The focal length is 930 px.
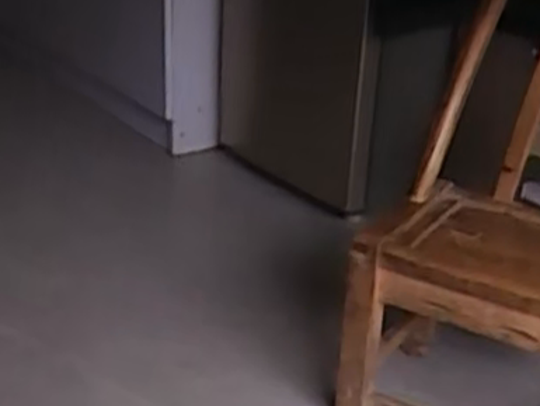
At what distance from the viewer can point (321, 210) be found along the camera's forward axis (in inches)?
81.59

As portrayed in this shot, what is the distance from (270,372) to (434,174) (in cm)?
47.4

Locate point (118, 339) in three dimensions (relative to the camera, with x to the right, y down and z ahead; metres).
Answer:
(-0.240, 0.216, 1.477)

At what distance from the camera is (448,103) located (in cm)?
128.7

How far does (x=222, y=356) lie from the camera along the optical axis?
165.3cm

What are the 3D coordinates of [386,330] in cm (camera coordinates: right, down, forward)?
(18.7, 20.5, 148.1)

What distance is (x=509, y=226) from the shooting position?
4.451 feet

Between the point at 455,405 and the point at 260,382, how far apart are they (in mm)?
371

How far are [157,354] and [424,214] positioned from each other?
1.595 feet

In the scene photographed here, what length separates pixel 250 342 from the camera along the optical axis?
167.6cm

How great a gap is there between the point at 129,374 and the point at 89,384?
7.4cm

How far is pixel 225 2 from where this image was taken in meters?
1.955

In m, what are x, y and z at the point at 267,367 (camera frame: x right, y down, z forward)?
(-0.005, 0.288, 1.615)

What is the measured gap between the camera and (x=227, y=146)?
2247 millimetres

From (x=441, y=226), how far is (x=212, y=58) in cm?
92.8

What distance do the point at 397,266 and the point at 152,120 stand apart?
1192mm

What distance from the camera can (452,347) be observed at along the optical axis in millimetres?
1577

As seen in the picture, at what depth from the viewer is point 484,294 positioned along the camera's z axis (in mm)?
1204
